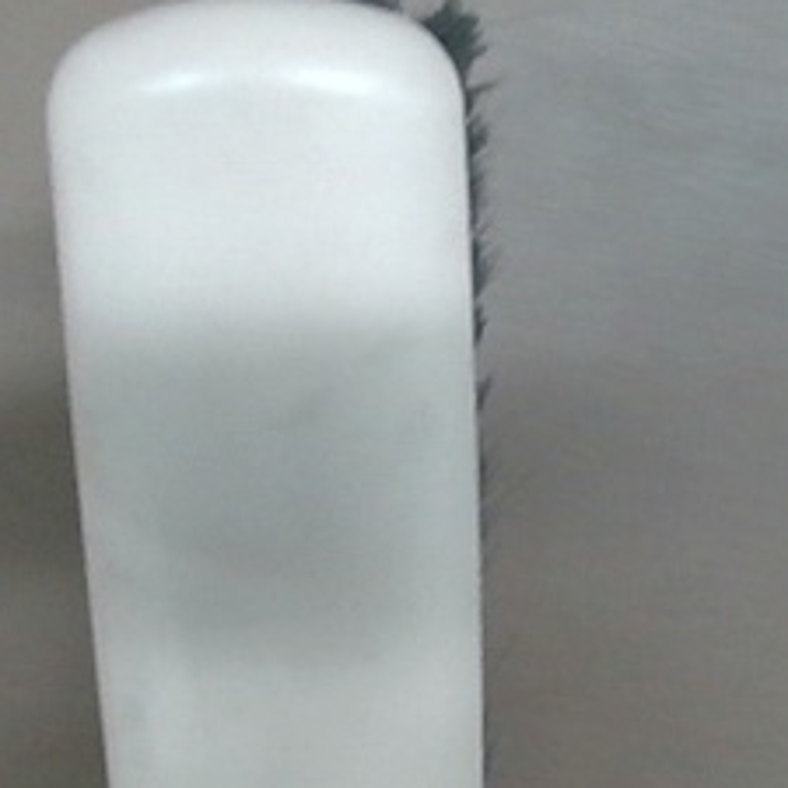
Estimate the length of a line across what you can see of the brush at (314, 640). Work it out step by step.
Physical size: about 3.7 cm
Edges: (96, 647), (477, 636)
Size in the image = sqrt((477 - 96)^2 + (647 - 636)^2) = 381 px
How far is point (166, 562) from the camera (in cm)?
12.6
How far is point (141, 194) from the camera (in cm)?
12.0
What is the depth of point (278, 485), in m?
0.12
